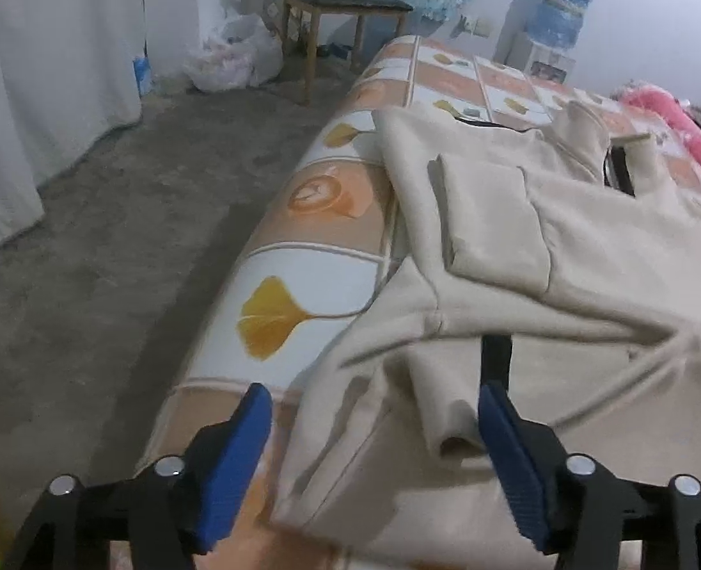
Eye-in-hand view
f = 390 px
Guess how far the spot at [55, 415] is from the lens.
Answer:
That's 0.565 m.
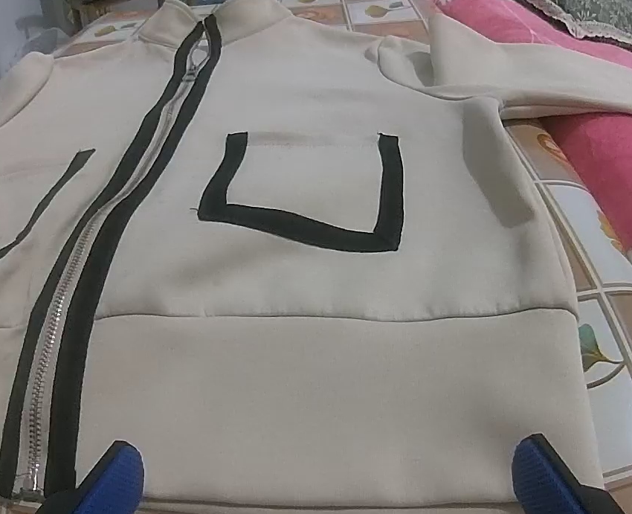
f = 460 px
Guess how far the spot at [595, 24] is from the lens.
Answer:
That's 0.558 m.
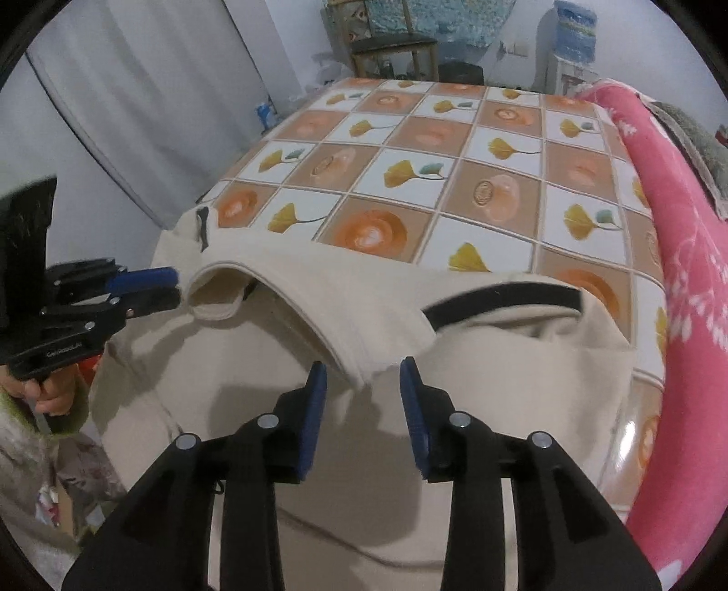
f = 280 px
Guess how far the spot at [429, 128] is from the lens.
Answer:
That's 0.321 m.
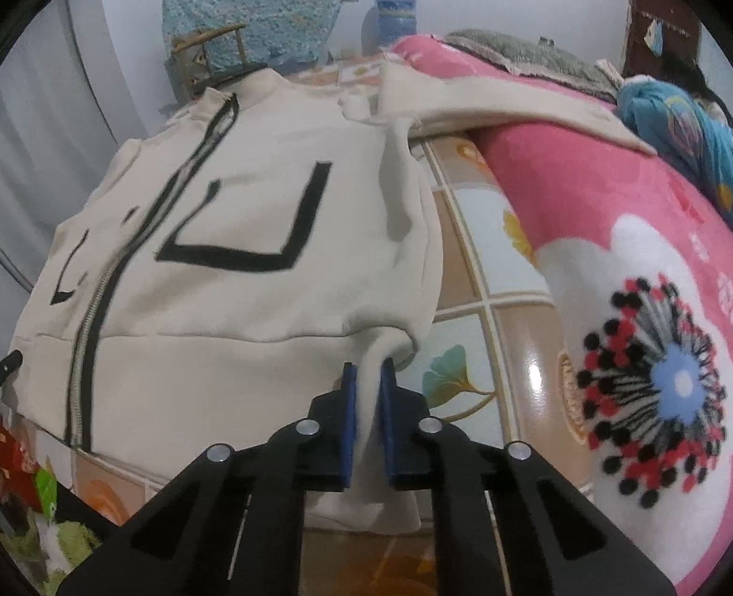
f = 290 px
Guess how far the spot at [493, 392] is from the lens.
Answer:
That's 0.111 m.
